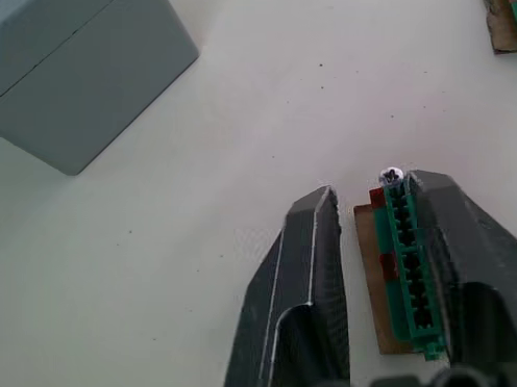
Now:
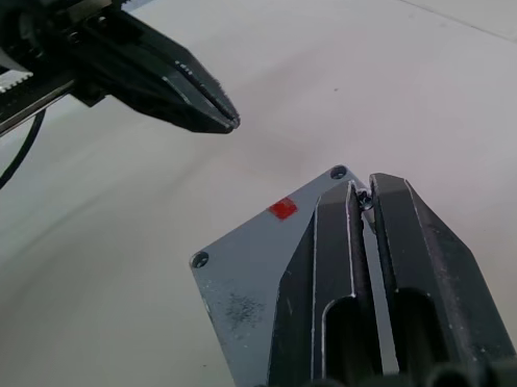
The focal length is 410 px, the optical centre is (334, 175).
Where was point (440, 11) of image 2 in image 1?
out of view
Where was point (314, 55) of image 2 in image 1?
out of view
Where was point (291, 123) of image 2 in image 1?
out of view
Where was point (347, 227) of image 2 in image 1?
on the gripper
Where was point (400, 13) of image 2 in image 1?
out of view
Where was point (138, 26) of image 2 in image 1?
out of view
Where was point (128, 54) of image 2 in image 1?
out of view
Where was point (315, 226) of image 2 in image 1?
on the gripper
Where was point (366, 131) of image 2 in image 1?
out of view
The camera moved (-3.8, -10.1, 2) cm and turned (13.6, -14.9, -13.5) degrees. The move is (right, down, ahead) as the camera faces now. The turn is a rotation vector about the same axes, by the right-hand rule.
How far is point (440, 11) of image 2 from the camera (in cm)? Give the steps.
Match in image 1: out of view, so can't triangulate
Depth by eye ≈ 36.0 cm
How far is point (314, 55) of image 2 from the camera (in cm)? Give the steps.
Match in image 1: out of view, so can't triangulate
Depth by eye ≈ 33.7 cm
